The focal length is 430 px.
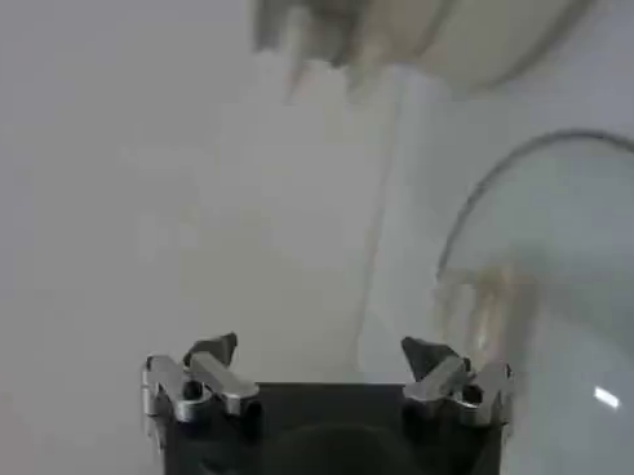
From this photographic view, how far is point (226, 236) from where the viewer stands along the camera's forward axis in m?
0.674

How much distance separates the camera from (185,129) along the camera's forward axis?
63.7cm

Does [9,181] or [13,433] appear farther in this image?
[13,433]

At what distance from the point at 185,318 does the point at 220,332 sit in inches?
2.42

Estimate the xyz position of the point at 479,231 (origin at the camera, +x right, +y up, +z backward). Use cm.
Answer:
(13.7, 0.5, -36.5)

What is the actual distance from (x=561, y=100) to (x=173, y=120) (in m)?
0.518

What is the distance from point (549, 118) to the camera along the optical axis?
0.977 ft

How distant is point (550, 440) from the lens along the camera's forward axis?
27.2 centimetres

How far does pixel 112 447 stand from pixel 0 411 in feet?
0.628

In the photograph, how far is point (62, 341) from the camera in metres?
0.671

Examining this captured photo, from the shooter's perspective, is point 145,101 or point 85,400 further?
point 85,400

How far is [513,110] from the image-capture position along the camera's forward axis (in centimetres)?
34.0

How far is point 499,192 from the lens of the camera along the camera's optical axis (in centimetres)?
34.7

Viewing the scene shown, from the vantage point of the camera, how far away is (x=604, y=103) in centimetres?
25.5

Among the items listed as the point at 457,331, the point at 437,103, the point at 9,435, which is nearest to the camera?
the point at 457,331

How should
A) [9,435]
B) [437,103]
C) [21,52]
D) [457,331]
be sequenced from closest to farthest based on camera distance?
[457,331]
[437,103]
[21,52]
[9,435]

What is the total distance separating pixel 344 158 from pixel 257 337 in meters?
0.326

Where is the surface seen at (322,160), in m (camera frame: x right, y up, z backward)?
(0.007, 0.121, -0.671)

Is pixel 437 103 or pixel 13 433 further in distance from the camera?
pixel 13 433

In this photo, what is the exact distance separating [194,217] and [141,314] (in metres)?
0.182

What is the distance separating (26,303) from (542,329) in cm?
71.1

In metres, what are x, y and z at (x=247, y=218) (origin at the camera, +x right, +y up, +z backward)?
(-0.111, 0.030, -0.673)

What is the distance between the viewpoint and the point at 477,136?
39.2 cm
